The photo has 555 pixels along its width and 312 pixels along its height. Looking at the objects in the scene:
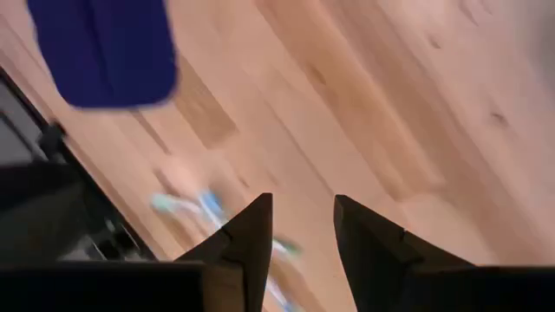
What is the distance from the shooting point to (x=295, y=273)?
32.3 cm

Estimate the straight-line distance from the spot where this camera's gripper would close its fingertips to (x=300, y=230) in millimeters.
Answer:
203

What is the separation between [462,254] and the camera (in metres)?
0.254

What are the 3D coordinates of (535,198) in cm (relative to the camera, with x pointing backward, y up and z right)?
(-22.2, -3.4, 20.5)

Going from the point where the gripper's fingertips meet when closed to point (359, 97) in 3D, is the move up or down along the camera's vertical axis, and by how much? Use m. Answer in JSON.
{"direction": "up", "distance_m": 0.069}

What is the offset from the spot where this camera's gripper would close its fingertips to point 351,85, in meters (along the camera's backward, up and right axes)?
(-0.131, 0.080, 0.052)

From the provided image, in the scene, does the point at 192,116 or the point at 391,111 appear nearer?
the point at 391,111

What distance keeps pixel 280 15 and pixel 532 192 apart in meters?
0.251

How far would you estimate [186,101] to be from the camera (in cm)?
29.7

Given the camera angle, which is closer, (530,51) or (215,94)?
(530,51)

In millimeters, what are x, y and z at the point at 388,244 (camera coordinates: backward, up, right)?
(-66, -21, 26)

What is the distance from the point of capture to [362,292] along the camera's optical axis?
79 millimetres

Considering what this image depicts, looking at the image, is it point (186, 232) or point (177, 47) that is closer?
point (177, 47)

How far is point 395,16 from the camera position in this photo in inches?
8.40

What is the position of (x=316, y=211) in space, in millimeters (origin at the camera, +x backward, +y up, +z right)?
(-289, -56, 39)

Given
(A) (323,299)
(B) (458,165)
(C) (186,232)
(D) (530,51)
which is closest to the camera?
(D) (530,51)

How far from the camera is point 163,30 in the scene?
278 mm

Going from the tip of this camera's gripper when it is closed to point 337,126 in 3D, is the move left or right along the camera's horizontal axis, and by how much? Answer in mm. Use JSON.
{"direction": "right", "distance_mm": 44}

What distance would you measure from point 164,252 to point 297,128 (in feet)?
0.868

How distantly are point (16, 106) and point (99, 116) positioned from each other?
0.148 metres

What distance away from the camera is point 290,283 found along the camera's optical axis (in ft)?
1.083

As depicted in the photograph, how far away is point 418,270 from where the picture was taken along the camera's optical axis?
55 mm

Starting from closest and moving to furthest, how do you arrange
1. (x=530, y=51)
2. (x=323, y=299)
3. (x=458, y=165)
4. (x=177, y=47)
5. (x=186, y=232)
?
(x=530, y=51) < (x=458, y=165) < (x=177, y=47) < (x=323, y=299) < (x=186, y=232)

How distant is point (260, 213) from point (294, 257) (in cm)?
25.2

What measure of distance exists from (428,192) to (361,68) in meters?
0.125

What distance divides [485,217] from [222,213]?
25.9 centimetres

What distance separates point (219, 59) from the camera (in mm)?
270
